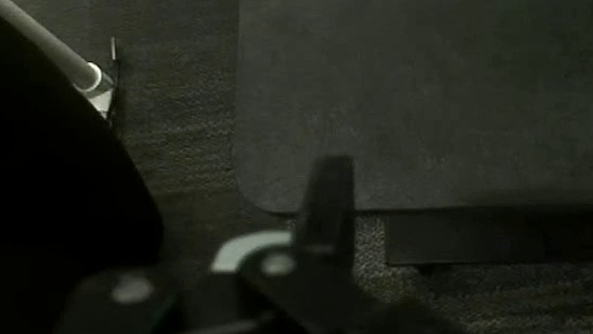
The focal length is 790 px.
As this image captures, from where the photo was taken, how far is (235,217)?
1079 mm

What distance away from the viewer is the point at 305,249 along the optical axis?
0.397 feet

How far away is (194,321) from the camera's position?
0.114m

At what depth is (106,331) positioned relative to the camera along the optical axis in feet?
0.336

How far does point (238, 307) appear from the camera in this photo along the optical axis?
115 mm

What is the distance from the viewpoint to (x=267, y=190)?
29.9 centimetres

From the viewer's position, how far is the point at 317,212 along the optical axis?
13.2cm

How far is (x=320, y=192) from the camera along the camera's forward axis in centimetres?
13.9
